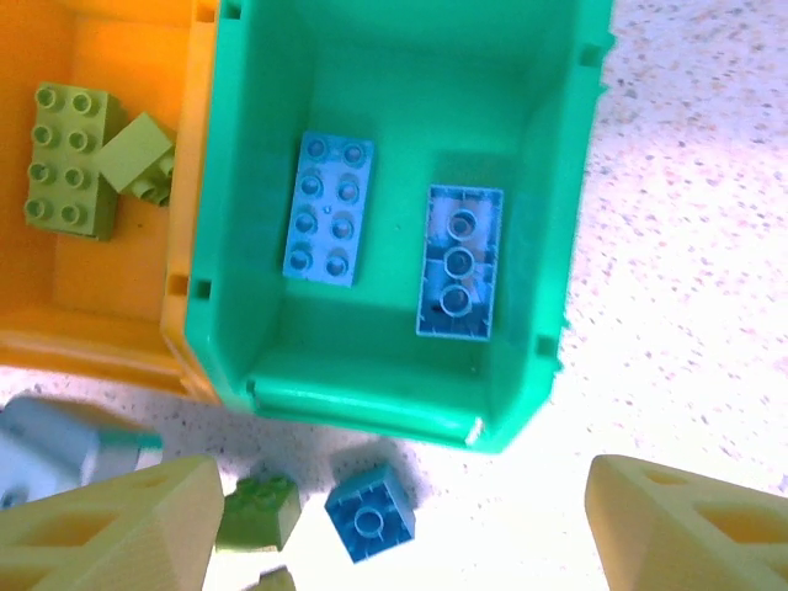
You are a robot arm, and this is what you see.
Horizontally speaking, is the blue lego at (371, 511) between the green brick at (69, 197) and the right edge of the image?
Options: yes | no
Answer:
yes
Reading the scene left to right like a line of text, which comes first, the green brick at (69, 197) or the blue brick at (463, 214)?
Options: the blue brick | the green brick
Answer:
the green brick
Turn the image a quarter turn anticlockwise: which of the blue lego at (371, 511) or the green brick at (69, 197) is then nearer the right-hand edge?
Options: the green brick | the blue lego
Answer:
the blue lego
